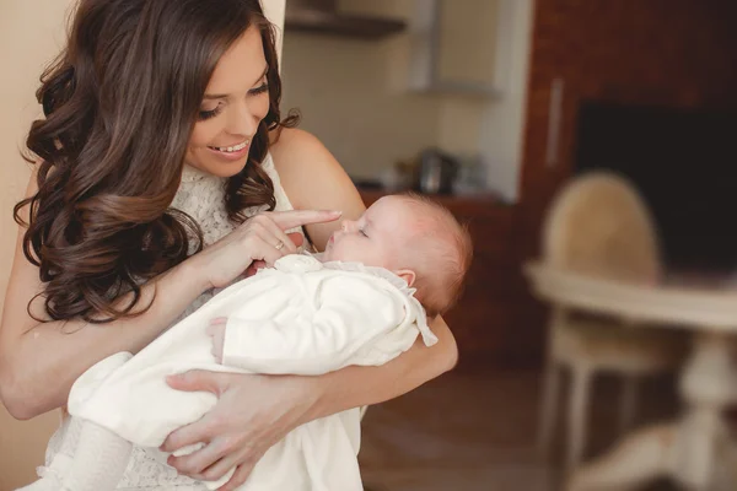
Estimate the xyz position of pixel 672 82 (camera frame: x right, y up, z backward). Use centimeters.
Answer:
(148, 79, -382)

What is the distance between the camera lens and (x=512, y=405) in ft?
10.4

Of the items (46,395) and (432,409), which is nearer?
(46,395)

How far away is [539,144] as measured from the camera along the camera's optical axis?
3.56 meters

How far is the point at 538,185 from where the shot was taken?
11.7ft

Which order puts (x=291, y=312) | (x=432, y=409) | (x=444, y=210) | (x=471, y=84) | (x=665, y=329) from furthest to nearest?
1. (x=471, y=84)
2. (x=432, y=409)
3. (x=665, y=329)
4. (x=444, y=210)
5. (x=291, y=312)

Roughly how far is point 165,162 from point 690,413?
5.73 ft

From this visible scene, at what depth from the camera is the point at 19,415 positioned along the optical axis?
3.12ft

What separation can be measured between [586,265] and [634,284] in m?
0.41

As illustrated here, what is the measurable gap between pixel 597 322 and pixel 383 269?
1697 millimetres

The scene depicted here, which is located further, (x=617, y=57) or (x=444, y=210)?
(x=617, y=57)

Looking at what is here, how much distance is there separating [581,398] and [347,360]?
1783 millimetres

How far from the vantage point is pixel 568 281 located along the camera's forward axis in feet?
7.26

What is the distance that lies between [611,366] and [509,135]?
1535 mm

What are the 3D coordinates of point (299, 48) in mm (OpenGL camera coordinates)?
(-319, 905, -3604)

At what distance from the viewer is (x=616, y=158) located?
377 centimetres

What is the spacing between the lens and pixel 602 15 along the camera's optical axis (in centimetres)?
360

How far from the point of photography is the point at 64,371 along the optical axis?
91cm

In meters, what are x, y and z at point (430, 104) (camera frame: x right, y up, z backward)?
(0.31, 0.70, -3.89)

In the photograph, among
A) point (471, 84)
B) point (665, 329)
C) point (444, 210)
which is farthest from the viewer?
point (471, 84)

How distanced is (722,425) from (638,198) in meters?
1.02

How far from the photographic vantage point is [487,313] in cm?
350

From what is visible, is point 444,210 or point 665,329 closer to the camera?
point 444,210
